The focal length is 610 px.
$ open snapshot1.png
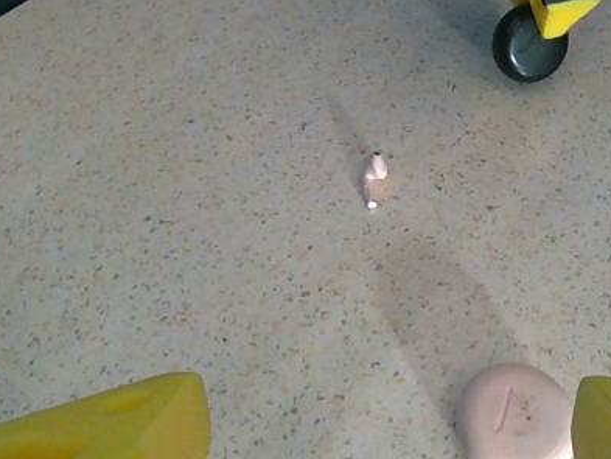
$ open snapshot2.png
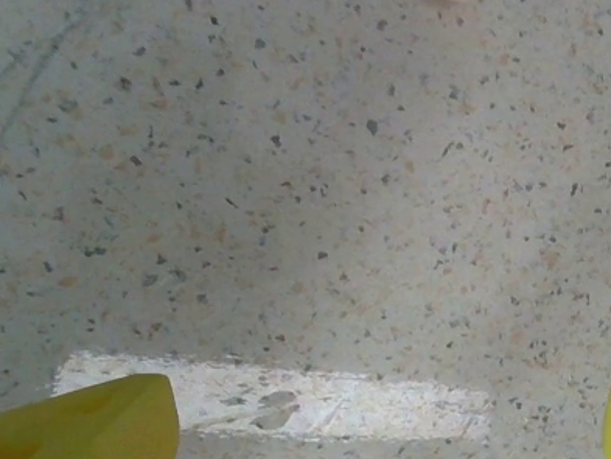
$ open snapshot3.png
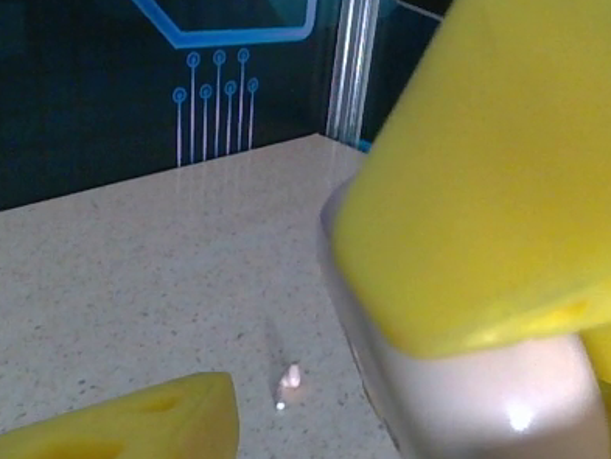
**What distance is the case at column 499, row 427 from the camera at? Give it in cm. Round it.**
5 centimetres

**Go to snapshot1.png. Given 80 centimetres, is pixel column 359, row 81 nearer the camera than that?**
Yes

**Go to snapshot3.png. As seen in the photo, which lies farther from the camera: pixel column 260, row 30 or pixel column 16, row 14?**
Pixel column 260, row 30

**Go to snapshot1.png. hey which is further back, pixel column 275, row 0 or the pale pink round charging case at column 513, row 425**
Pixel column 275, row 0

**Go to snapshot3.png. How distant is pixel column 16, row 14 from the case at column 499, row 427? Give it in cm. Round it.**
59 centimetres

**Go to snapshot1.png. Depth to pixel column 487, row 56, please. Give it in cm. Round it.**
40 centimetres

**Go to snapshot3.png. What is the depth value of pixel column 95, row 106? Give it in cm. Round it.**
63 centimetres

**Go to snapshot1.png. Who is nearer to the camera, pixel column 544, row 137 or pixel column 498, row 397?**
Pixel column 498, row 397

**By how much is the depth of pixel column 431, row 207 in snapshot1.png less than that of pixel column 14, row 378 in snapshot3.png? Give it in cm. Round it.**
8 centimetres

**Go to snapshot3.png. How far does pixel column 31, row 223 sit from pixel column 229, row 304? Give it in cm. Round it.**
22 centimetres

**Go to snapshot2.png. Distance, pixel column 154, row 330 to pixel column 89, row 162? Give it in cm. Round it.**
5 centimetres

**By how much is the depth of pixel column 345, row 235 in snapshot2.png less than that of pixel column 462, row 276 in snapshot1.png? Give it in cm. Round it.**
13 centimetres

